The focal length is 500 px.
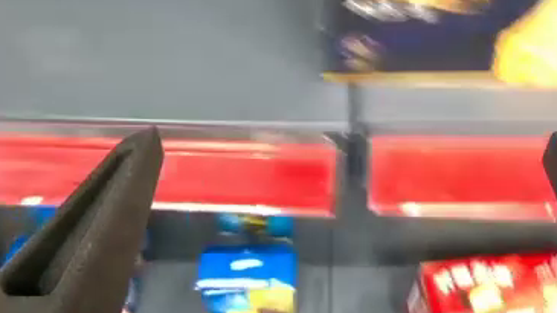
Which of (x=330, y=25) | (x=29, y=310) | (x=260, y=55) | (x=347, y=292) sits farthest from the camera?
(x=347, y=292)

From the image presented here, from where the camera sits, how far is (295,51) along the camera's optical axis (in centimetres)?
27.6

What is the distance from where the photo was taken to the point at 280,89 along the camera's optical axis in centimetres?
26.0

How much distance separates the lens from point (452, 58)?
0.24 meters

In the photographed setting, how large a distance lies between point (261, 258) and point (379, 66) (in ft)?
1.00

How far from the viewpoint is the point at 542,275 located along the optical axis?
0.48 m

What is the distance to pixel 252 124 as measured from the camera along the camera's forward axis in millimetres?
248

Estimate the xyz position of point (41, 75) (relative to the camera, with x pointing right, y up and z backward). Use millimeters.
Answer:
(-126, 43, -279)

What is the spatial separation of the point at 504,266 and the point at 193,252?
37.2 cm

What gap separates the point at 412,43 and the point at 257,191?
0.11 m

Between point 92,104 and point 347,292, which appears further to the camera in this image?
point 347,292

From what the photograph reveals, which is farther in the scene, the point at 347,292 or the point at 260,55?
the point at 347,292

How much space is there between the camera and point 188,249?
648 millimetres

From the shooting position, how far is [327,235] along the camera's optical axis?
645 millimetres

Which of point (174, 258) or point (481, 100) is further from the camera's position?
point (174, 258)

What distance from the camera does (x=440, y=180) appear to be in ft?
0.81

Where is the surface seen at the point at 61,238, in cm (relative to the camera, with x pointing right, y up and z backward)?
(-3.8, -1.4, -9.1)

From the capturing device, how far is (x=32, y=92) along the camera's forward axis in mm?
272

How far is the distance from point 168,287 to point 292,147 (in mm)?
436

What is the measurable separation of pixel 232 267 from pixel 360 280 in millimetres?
188

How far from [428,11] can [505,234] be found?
1.592 feet

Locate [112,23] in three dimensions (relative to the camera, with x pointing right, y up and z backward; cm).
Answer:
(-9.6, 7.7, -29.9)

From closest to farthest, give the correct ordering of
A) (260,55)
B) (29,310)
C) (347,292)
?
(29,310) < (260,55) < (347,292)
